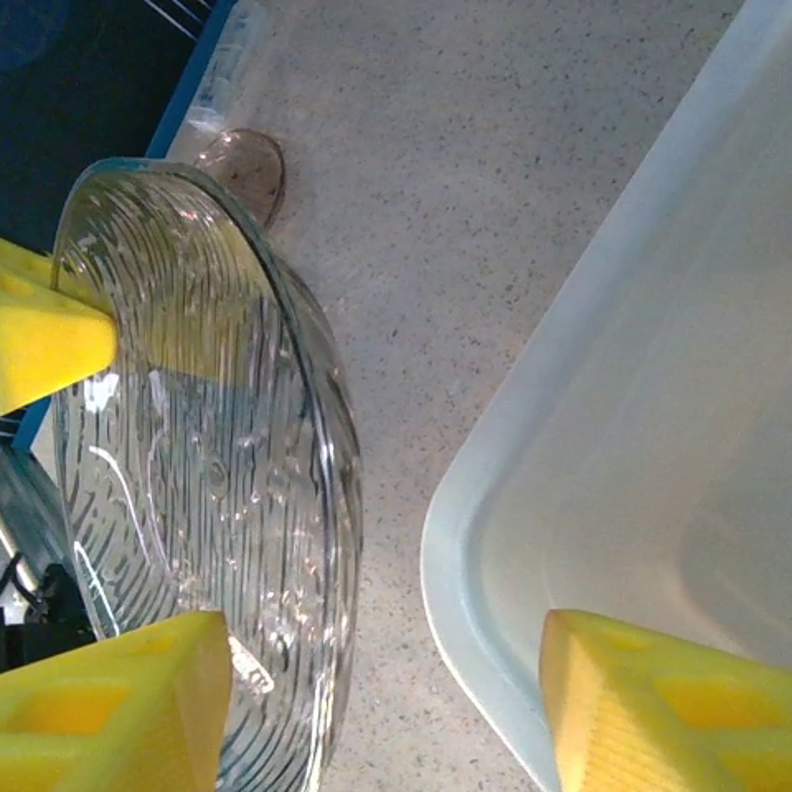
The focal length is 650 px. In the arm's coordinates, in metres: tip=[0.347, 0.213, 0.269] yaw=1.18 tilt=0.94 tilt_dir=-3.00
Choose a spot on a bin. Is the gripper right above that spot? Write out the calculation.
Bin: pixel (703, 413)
Where the gripper would land: (706, 619)
Gap right in the picture: about 0.013 m
Gap up in the picture: about 0.095 m
Picture right, in the arm's axes = (cos(yaw), sin(yaw)) = (cos(1.18), sin(1.18)) = (0.381, 0.925)
Picture up, in the arm's axes = (-sin(yaw), cos(yaw)) = (-0.925, 0.381)
Move = gap right * picture right + gap up * picture up = 0.013 * (0.381, 0.925) + 0.095 * (-0.925, 0.381) = (-0.083, 0.048) m
New position = tip + move = (0.347, 0.213) + (-0.083, 0.048) = (0.264, 0.261) m
Distance to move = sqrt((-0.083)^2 + 0.048^2) = 0.096 m
Lined up (within 0.02 m)? 0.096 >= 0.02, so no
